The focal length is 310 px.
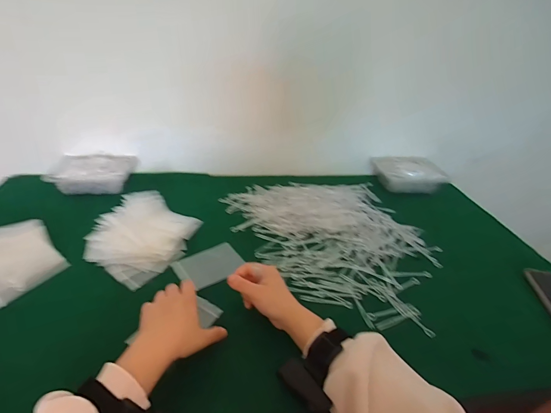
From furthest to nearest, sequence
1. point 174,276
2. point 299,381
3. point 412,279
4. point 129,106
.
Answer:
point 129,106 → point 412,279 → point 174,276 → point 299,381

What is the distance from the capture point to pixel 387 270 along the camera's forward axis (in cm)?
61.2

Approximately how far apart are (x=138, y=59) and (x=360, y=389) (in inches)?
36.93

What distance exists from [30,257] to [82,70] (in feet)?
1.778

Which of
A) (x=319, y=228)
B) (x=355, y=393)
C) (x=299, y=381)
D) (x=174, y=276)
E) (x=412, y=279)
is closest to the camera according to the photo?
(x=355, y=393)

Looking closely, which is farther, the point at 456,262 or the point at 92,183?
the point at 456,262

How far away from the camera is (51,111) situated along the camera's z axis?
2.616 feet

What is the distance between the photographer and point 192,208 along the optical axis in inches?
27.88

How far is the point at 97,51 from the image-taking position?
2.651ft

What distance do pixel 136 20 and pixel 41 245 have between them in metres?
0.634

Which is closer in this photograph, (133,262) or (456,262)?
(133,262)

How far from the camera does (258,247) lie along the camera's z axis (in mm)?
623

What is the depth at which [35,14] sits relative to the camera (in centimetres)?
70.7

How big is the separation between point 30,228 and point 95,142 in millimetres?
379

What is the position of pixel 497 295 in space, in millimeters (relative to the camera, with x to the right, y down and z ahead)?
(442, 177, 651)

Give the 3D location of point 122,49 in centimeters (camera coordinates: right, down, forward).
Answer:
(-42.4, -43.4, 83.3)

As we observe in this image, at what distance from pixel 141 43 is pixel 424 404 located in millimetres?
995

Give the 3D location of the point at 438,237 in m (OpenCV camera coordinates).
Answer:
(0.449, 0.087, 0.889)

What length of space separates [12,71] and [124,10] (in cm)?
31.5

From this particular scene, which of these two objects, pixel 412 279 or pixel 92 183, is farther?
pixel 92 183

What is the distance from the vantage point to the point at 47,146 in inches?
31.96

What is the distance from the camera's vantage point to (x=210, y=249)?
0.610 metres

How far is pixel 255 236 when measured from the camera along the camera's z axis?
63.9 centimetres
